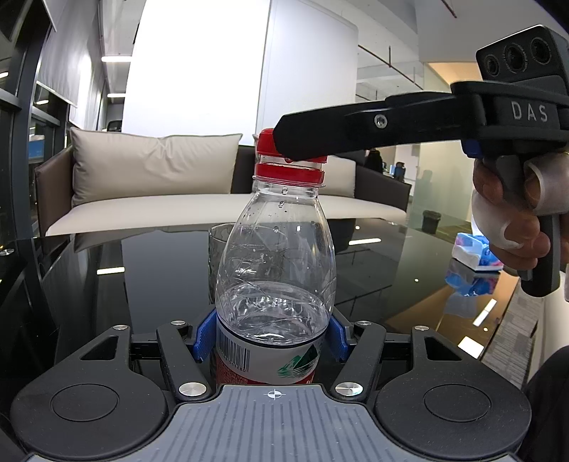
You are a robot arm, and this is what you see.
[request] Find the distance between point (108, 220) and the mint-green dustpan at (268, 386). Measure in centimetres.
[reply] not in view
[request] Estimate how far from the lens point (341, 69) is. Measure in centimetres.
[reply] around 172.2 cm
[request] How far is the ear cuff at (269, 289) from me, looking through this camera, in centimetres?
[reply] ear cuff not visible
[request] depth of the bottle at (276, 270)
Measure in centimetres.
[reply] around 10.0 cm
